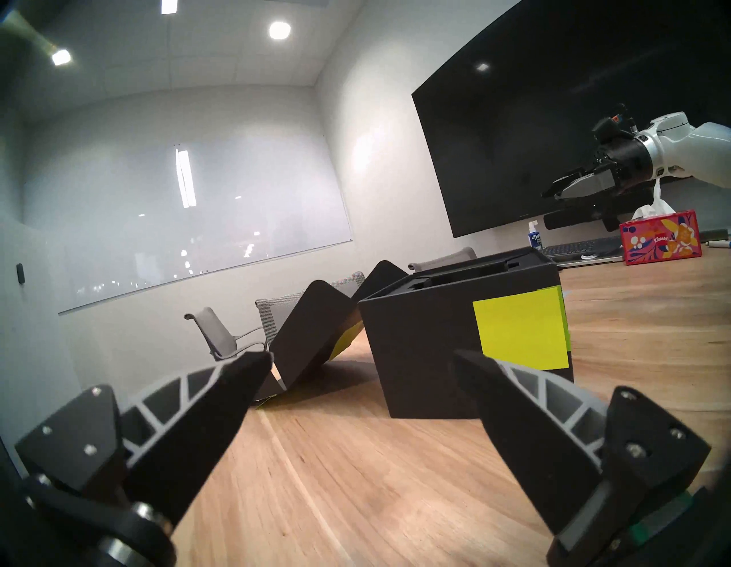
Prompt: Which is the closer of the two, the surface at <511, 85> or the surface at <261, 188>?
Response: surface at <511, 85>

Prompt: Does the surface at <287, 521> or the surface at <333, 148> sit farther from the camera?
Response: surface at <333, 148>

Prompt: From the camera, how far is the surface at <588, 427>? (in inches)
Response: 2.4

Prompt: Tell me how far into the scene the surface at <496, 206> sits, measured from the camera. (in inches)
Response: 54.7

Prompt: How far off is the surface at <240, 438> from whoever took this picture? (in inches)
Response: 14.9

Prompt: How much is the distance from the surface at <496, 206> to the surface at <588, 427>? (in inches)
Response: 60.1

